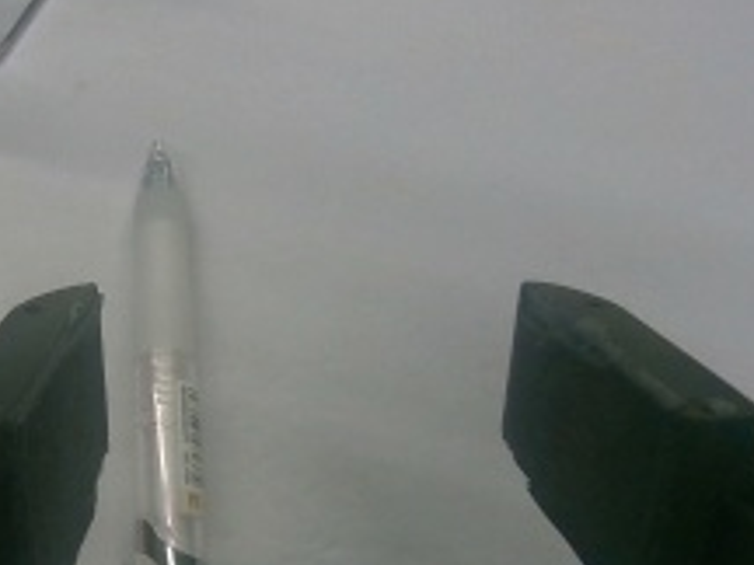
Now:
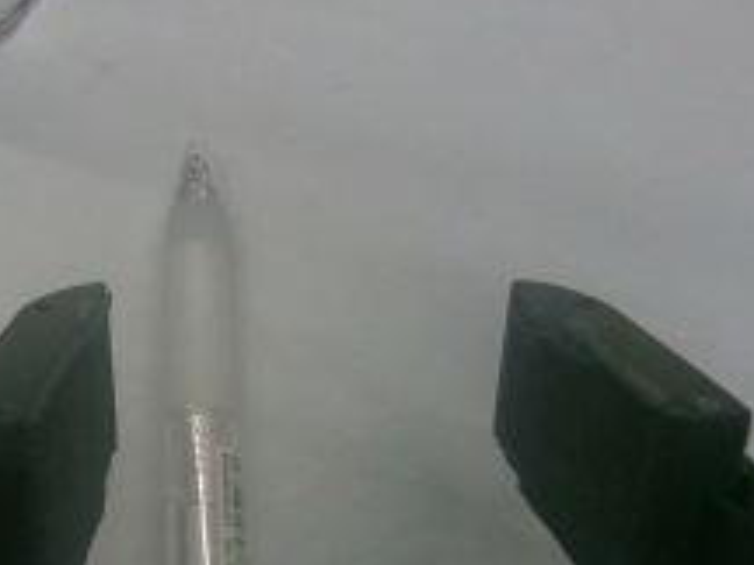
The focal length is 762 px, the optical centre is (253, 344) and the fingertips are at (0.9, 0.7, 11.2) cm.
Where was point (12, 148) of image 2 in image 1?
[5, 157]
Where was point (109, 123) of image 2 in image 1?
[87, 132]
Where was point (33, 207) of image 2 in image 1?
[24, 205]
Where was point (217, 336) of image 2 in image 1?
[178, 297]
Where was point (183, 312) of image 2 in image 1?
[149, 280]
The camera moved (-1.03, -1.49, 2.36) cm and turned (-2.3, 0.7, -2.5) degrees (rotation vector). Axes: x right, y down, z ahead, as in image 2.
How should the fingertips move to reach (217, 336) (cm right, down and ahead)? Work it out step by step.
Same point in image 1: (178, 297)
Lens distortion: small
With the camera's turn undone = (178, 297) rotated by (2.3, -0.7, 2.5) degrees = (171, 263)
Shift in y = 263 - 336 = -73 px
Pixels from centre = 263 - 344 = -81 px
Depth = (focal length × move down - pixels from centre × move ahead) / shift = (762 × (-1.49) - (-81) × 2.36) / (-73) = (-1135.38 - (-191.16)) / (-73) = -944.22 / (-73) = 12.9 cm
Right of the camera = (x - centre x) × depth / focal length = (217 - 253) × 12.9 / 762 = -0.6 cm
Down from the camera = (y - centre y) × depth / focal length = (336 - 344) × 12.9 / 762 = -0.1 cm
Offset = (right, down, depth) - fingertips = (-0.6, -0.1, 12.9) - (0.9, 0.7, 11.2) = (-1.5, -0.8, 1.7) cm
Between the fingers? no
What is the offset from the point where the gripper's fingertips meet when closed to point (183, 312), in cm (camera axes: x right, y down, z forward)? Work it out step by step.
Same point in image 1: (149, 280)
Lens distortion: small
With the camera's turn undone = (149, 280) rotated by (2.3, -0.7, 2.5) degrees = (143, 244)
Shift in y = 244 - 312 = -68 px
Pixels from centre = 244 - 344 = -100 px
Depth = (focal length × move down - pixels from centre × move ahead) / shift = (762 × (-1.49) - (-100) × 2.36) / (-68) = (-1135.38 - (-236)) / (-68) = -899.38 / (-68) = 13.2 cm
Right of the camera = (x - centre x) × depth / focal length = (183 - 253) × 13.2 / 762 = -1.2 cm
Down from the camera = (y - centre y) × depth / focal length = (312 - 344) × 13.2 / 762 = -0.6 cm
Offset = (right, down, depth) - fingertips = (-1.2, -0.6, 13.2) - (0.9, 0.7, 11.2) = (-2.1, -1.3, 2.0) cm
Between the fingers? no
